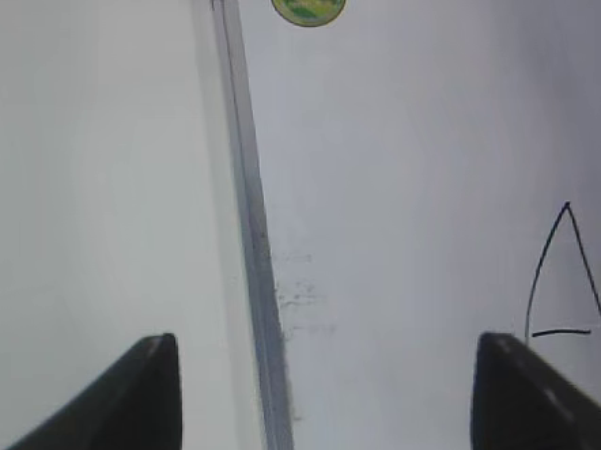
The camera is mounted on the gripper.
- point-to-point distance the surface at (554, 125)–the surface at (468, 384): 7.5 inches
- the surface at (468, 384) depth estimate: 16.7 inches
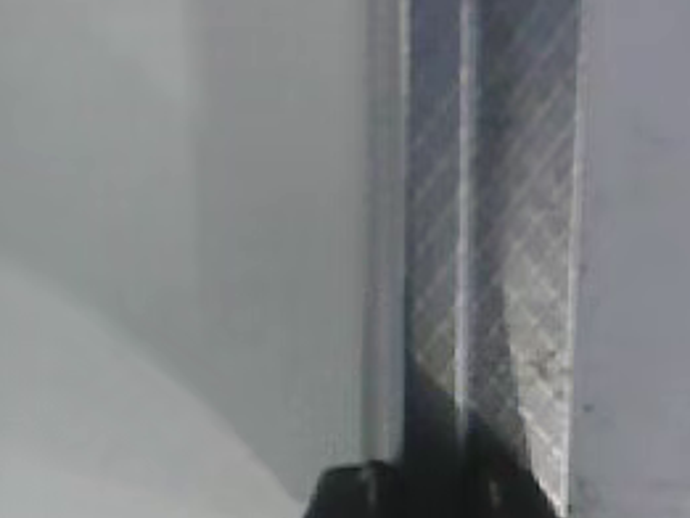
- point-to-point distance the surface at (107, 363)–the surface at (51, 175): 0.8 inches
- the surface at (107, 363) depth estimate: 5.0 inches
